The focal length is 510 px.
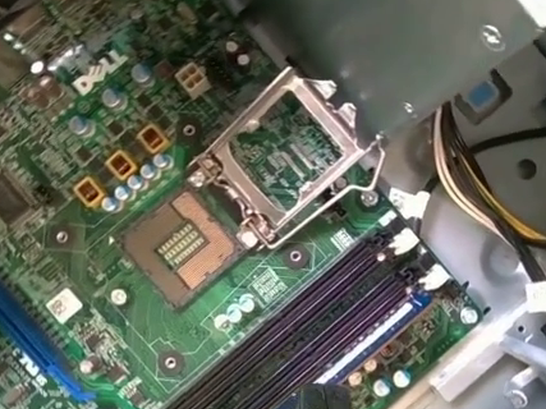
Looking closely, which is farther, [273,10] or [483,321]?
[483,321]

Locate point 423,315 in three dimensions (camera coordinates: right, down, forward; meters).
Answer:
(0.070, 0.051, 0.229)

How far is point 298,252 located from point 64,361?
4.47 inches

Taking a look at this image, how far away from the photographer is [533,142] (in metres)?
0.245

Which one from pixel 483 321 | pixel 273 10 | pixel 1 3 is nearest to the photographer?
pixel 1 3

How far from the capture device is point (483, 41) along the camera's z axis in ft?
0.361

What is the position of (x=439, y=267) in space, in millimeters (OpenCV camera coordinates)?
(72, 27, 214)

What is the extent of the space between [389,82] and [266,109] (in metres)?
0.064

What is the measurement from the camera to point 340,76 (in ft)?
0.656

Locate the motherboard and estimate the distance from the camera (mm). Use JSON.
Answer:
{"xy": [108, 251], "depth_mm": 229}

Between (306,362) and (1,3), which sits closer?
(1,3)

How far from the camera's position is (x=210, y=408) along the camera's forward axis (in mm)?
220

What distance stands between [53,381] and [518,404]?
0.204 metres

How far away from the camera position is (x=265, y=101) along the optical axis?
215 millimetres

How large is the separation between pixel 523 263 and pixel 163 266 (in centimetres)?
16.6

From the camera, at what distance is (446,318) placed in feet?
0.754

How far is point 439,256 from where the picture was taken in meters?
0.241

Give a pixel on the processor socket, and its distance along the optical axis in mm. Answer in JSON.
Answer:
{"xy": [281, 161], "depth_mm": 232}

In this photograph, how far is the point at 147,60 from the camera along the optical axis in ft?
0.769
